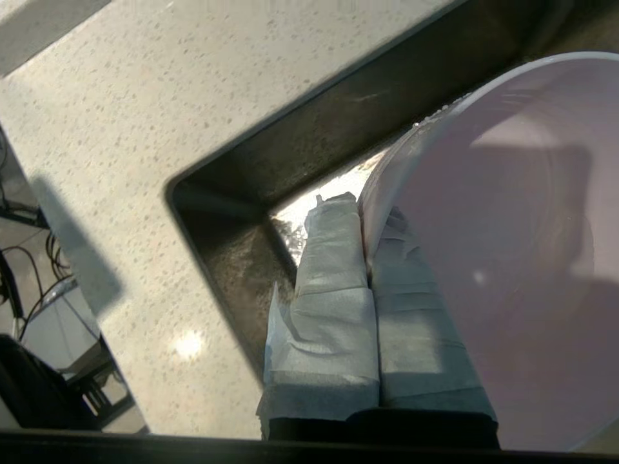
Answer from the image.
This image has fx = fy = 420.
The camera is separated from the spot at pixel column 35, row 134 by 34.8 centimeters.
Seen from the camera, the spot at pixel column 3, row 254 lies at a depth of 127.7 centimeters.
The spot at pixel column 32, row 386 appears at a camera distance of 51.0 centimeters.
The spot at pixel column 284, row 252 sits 52.1 centimeters from the camera.
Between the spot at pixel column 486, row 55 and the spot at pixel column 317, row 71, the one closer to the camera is the spot at pixel column 317, row 71.
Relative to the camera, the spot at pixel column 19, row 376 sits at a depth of 49.9 centimeters.
